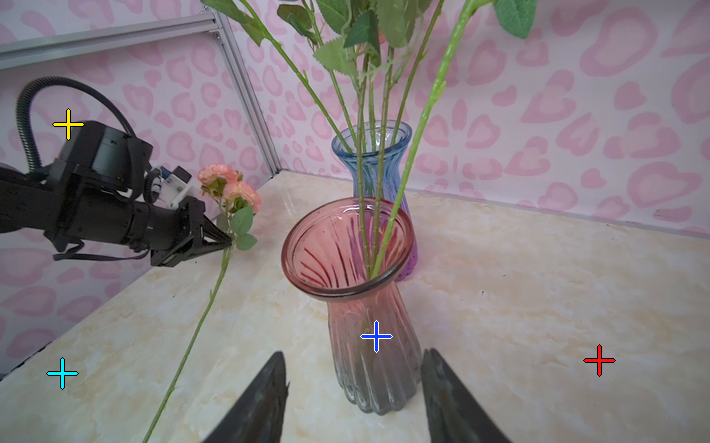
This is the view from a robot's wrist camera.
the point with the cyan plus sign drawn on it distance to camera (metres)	0.397
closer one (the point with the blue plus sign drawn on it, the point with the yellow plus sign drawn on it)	point with the blue plus sign drawn on it
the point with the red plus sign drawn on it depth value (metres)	0.279
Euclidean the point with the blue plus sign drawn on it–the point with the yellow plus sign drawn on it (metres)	0.686
